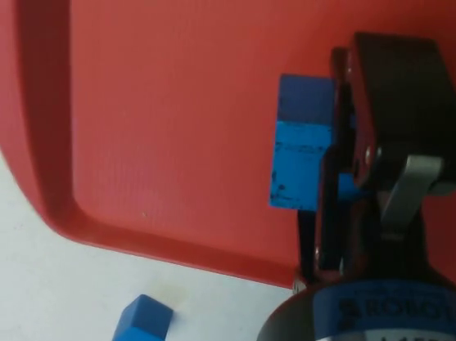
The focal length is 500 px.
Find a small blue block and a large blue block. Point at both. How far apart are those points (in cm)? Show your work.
Small blue block: at (143, 325), depth ≈ 35.8 cm
Large blue block: at (303, 150), depth ≈ 20.1 cm
Offset in the image plane ≈ 14.9 cm
Depth offset = 35.8 − 20.1 = 15.7 cm
Distance = √(offset in the image plane² + depth offset²) = √(14.9² + 15.7²) = 21.6 cm
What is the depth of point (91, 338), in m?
0.41
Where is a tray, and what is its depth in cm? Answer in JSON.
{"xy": [164, 123], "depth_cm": 27.8}
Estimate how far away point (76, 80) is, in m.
0.27
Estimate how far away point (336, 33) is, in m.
0.24
